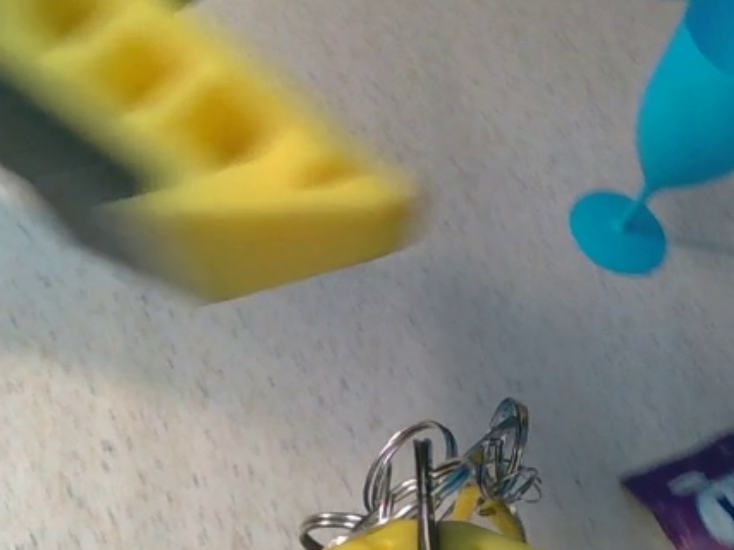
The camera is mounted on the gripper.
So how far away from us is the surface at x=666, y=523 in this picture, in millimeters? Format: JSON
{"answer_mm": 345}
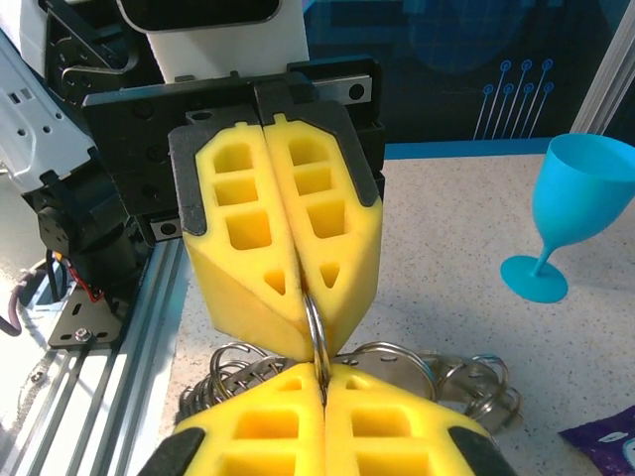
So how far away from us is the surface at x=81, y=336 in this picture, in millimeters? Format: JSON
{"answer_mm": 379}
